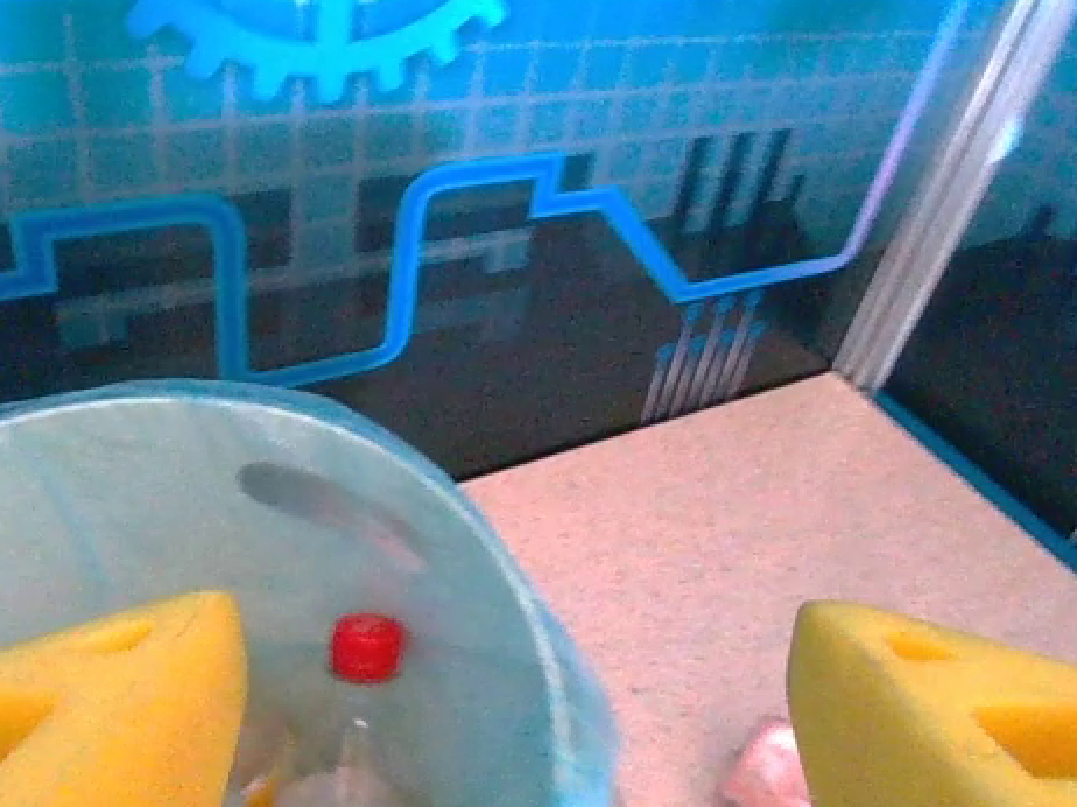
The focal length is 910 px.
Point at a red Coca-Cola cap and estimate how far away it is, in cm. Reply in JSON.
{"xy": [364, 640], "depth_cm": 36.8}
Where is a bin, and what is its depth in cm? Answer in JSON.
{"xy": [31, 518], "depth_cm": 35.0}
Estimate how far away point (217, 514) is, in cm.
38.5
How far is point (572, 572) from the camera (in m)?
0.696
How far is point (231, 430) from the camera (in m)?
0.366
